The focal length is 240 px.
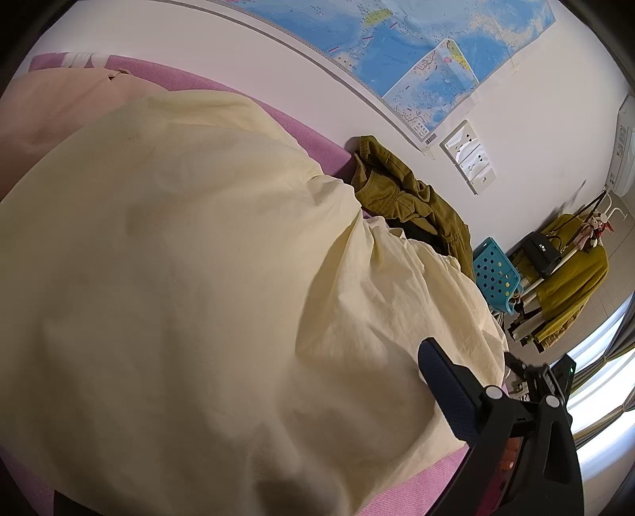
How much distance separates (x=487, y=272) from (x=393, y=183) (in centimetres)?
68.2

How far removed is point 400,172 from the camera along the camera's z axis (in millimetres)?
373

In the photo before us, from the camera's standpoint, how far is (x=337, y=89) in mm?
291

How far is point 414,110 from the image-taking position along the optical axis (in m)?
0.34

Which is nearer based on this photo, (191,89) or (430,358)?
(430,358)

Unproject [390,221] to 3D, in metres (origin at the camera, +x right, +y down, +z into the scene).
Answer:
(0.111, -0.072, 0.362)

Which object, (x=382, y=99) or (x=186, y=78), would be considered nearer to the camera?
(x=186, y=78)

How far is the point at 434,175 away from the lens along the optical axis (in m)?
0.48

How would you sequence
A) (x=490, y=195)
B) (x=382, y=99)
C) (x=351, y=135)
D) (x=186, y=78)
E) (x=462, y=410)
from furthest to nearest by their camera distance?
(x=490, y=195)
(x=351, y=135)
(x=382, y=99)
(x=186, y=78)
(x=462, y=410)

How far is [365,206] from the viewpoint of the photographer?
1.133 feet

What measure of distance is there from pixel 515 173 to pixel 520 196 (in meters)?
0.16

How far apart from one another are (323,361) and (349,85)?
1.209ft

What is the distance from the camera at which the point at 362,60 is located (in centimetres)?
25.4

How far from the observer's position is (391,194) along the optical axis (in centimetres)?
36.2

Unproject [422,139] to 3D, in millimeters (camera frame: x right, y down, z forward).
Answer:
(199, -250, 395)

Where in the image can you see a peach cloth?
[52, 115]

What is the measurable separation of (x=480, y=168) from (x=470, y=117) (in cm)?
16.6

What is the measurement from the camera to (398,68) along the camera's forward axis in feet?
0.88
